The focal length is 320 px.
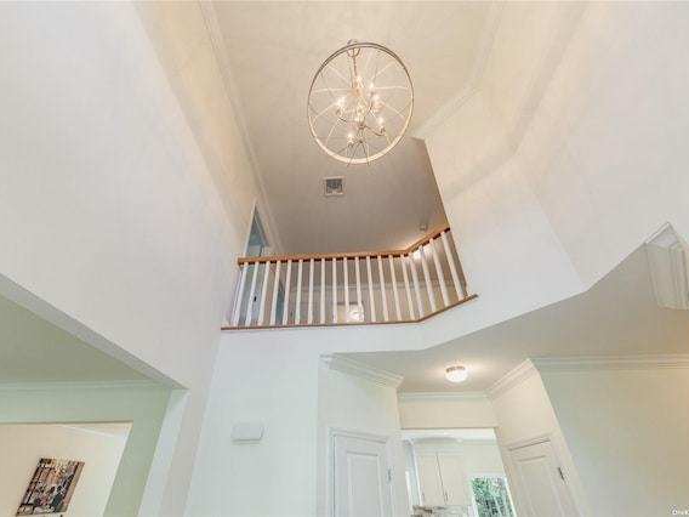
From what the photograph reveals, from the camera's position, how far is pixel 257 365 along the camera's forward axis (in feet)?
9.54

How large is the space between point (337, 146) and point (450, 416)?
3.73 meters

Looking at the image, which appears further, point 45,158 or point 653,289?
point 653,289

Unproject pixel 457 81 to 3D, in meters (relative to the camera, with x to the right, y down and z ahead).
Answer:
(1.28, -2.02, 3.69)

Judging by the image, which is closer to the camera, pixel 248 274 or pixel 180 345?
pixel 180 345

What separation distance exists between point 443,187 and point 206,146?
2523 millimetres

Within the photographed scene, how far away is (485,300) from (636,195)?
1153 mm

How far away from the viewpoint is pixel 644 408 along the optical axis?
9.72ft

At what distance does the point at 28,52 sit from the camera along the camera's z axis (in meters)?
1.21

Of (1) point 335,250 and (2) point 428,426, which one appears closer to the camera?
(2) point 428,426

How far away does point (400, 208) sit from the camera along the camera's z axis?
5260 millimetres

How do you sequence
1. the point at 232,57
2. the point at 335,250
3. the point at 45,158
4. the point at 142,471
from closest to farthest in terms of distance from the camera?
the point at 45,158
the point at 142,471
the point at 232,57
the point at 335,250

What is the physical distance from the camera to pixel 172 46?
2.47m

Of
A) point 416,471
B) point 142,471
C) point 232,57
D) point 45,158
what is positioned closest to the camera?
point 45,158

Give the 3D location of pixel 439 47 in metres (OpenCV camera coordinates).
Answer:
(0.99, -2.22, 3.39)

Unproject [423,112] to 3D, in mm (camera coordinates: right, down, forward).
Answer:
(979, -1828, 4010)

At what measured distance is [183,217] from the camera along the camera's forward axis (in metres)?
2.48

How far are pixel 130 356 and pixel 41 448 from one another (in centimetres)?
492

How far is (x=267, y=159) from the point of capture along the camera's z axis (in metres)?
4.39

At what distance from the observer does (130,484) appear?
8.17 feet

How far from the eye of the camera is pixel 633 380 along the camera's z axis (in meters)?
3.09

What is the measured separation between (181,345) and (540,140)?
126 inches

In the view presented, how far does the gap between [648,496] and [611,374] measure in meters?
0.93
